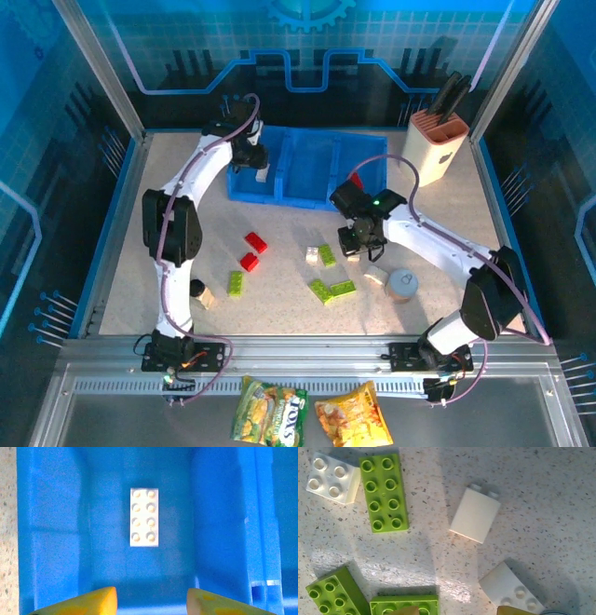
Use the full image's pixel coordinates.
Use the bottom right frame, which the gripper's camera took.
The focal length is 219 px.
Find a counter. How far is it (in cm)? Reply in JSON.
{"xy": [554, 456], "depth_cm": 18.5}
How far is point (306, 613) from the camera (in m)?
0.22
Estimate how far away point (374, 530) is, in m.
0.19
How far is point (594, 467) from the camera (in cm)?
18.8
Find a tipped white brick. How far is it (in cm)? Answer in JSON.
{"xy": [474, 516], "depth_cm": 18.0}
